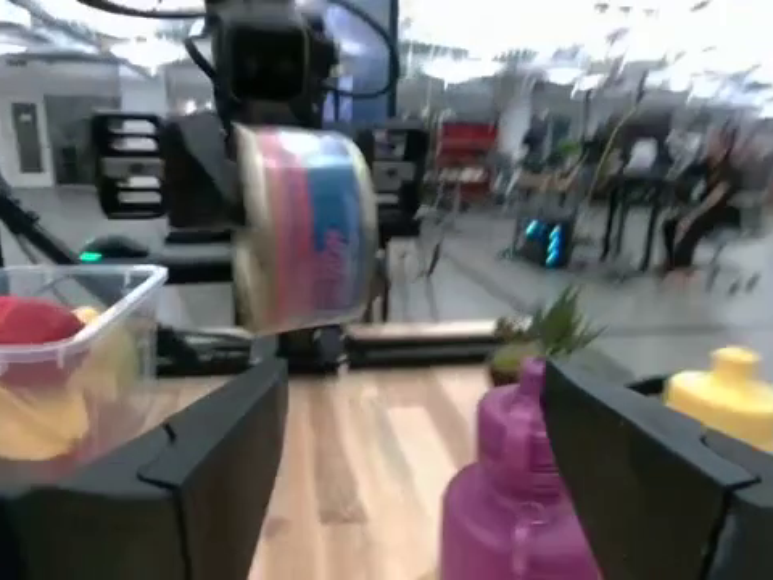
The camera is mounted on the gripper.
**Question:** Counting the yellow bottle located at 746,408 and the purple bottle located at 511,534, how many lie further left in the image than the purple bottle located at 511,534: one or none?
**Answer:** None.

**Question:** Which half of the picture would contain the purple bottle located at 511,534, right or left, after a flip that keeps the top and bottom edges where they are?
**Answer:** Left.

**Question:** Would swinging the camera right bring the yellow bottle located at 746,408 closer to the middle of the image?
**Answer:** Yes.

